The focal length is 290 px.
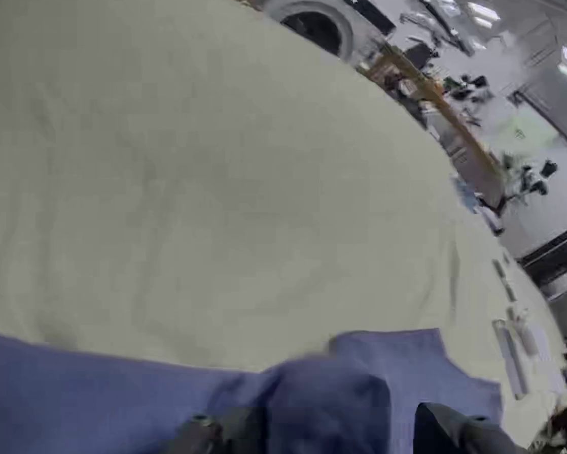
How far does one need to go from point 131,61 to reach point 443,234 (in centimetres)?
53.3

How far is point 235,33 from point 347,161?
0.340 metres

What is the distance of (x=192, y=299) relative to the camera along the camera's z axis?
155 millimetres

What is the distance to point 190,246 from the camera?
17.5 cm

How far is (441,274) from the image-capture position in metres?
0.373

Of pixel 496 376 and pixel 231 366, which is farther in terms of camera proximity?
pixel 496 376

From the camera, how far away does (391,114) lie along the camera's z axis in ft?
2.777

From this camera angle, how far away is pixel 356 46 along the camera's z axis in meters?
1.326

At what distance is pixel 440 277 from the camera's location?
366 mm

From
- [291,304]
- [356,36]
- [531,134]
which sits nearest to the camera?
[291,304]

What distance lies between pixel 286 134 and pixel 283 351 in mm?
245

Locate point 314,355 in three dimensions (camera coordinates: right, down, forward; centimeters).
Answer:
(1.9, 8.4, 17.7)

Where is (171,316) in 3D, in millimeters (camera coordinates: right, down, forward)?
(-60, 45, 142)

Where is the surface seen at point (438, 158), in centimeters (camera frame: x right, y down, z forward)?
(55.3, -27.2, 94.7)

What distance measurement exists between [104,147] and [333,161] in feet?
0.873

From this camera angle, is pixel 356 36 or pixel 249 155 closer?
pixel 249 155

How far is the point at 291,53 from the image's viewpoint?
59.5cm

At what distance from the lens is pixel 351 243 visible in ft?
0.911

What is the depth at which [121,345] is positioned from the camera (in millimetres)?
118

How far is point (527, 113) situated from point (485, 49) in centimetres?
229.4

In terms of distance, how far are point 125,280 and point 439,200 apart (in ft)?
2.082

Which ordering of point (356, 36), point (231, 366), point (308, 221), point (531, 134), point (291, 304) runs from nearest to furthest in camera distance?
point (231, 366) → point (291, 304) → point (308, 221) → point (356, 36) → point (531, 134)

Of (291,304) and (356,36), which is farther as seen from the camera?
(356,36)
